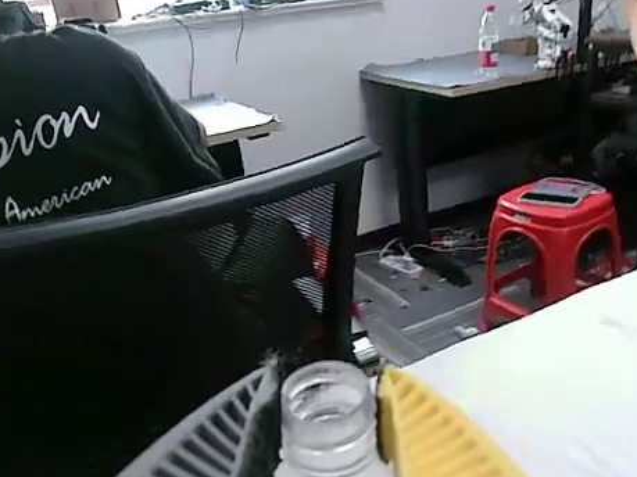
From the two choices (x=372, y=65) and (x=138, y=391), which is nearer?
(x=138, y=391)

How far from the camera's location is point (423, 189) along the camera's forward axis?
2.235 m

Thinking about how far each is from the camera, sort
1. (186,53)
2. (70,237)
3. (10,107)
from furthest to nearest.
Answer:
1. (186,53)
2. (10,107)
3. (70,237)

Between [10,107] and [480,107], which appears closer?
[10,107]

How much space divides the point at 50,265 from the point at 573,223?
1.307 m

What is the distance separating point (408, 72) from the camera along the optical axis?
6.760ft

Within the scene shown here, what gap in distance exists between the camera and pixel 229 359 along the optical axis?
24.35 inches

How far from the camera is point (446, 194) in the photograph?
2.440 meters

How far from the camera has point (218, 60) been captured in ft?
6.614

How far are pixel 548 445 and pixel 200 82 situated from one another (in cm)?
180.1

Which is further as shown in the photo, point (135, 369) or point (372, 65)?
point (372, 65)

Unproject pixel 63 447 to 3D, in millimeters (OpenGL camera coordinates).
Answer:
(-243, -199, -604)

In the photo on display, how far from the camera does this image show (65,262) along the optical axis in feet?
1.704

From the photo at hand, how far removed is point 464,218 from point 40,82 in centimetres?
192.2

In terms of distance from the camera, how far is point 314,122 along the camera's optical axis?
86.60 inches

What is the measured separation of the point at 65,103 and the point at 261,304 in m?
0.306

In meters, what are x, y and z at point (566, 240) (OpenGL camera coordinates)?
(0.614, -0.005, -1.527)

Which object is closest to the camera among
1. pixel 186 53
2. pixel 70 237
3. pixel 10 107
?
pixel 70 237

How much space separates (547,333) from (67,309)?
0.411m

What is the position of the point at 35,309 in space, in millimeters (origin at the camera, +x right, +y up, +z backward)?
(-236, -60, -535)

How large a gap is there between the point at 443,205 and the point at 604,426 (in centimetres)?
206.8

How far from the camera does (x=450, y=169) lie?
2.405 metres

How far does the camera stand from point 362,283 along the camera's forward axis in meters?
2.044
